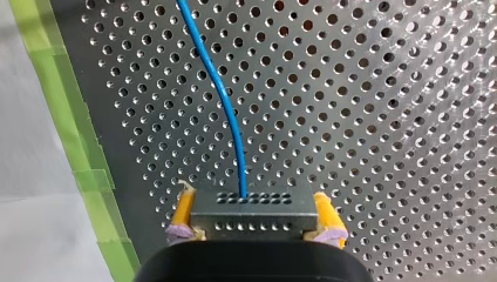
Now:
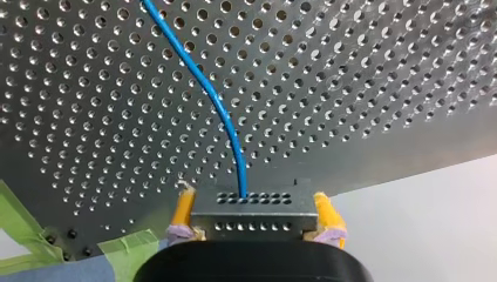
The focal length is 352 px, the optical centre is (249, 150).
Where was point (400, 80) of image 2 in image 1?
out of view
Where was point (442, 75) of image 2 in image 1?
out of view
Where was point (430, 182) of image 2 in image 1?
out of view
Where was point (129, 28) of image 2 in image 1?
[285, 156]
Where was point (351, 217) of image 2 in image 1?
out of view
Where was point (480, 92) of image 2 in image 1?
out of view
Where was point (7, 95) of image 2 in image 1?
[166, 191]
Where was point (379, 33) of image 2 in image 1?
out of view
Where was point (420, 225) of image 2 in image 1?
out of view
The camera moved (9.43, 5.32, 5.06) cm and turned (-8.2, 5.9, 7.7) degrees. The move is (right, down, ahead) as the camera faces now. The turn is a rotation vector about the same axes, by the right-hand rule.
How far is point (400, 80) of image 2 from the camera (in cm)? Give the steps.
Same point in image 1: out of view, so can't triangulate
Depth by eye ≈ 31.6 cm
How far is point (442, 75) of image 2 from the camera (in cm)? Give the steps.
Same point in image 1: out of view, so can't triangulate
Depth by eye ≈ 31.4 cm
